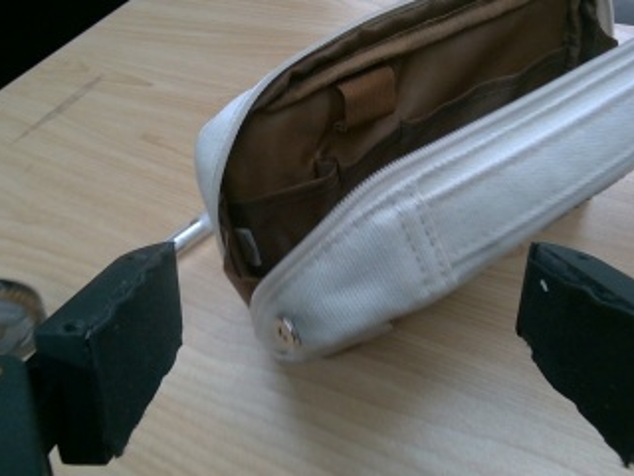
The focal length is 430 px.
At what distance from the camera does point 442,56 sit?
0.564 feet

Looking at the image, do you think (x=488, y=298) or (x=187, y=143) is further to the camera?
(x=187, y=143)

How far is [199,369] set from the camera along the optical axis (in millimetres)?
196

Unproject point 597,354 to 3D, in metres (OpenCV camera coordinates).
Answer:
(0.047, 0.020, 0.073)

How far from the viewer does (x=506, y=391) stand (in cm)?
17.9

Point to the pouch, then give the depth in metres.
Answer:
[450,189], 0.130 metres

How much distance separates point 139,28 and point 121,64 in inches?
2.41

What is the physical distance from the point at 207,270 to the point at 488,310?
14.2cm

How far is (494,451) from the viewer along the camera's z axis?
0.17m

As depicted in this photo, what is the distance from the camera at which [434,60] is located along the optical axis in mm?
171

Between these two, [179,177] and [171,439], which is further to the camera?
[179,177]

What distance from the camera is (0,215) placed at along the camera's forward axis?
0.27 m

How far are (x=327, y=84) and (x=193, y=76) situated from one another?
231 millimetres

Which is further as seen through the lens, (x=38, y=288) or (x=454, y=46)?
(x=38, y=288)

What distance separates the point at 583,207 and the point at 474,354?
4.33 inches

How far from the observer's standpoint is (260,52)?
357 millimetres

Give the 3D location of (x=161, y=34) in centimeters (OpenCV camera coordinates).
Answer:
(-14.2, -18.6, 39.0)

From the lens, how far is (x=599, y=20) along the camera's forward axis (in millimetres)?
200
